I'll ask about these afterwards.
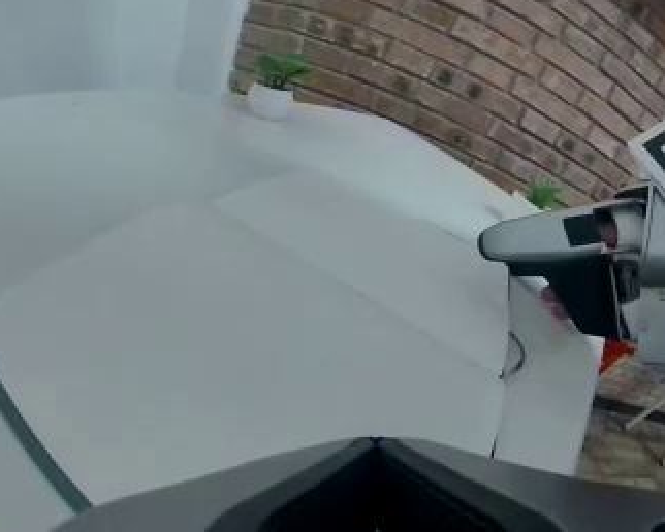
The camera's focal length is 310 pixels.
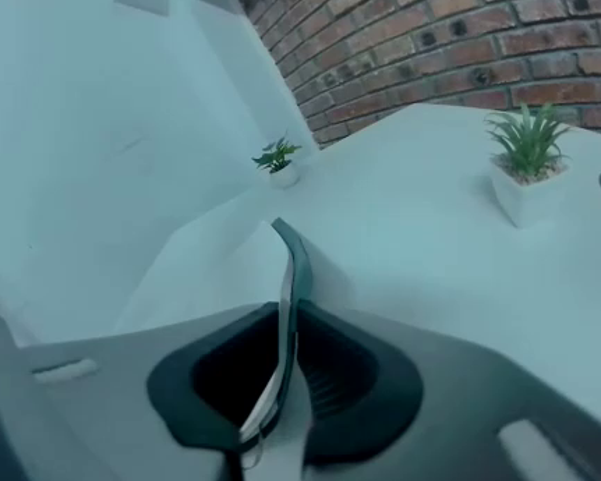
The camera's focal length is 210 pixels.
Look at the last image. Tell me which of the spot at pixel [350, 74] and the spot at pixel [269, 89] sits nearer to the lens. the spot at pixel [350, 74]
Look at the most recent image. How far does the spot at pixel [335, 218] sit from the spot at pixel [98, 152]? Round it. around 29 inches
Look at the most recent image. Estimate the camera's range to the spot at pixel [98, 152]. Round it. around 18 inches
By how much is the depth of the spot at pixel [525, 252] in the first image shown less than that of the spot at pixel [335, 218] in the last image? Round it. 3 inches
